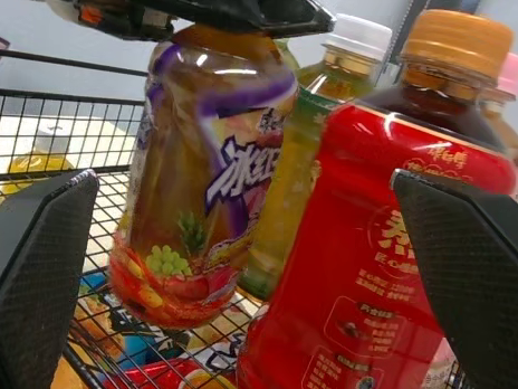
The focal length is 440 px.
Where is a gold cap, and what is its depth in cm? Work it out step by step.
Location: (459, 39)
Opposite edges: (412, 29), (506, 53)
Apparent span = sqrt((506 - 412)**2 + (53 - 29)**2) = 97 px
Physical span ~ 3.2 cm
Depth = focal length * physical span / apparent span = 440 * 3.2 / 97 = 14.5 cm
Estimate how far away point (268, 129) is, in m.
0.166
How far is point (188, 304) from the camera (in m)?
0.184
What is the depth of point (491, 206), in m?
0.075
